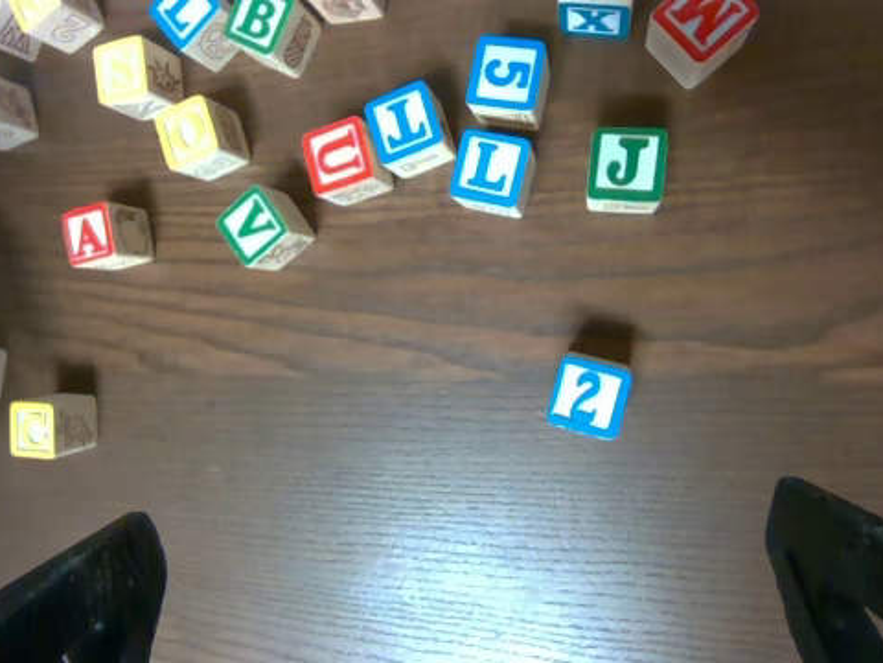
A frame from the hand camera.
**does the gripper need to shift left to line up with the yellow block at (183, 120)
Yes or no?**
yes

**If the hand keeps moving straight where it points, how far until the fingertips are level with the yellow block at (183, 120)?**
23.6 cm along the approach axis.

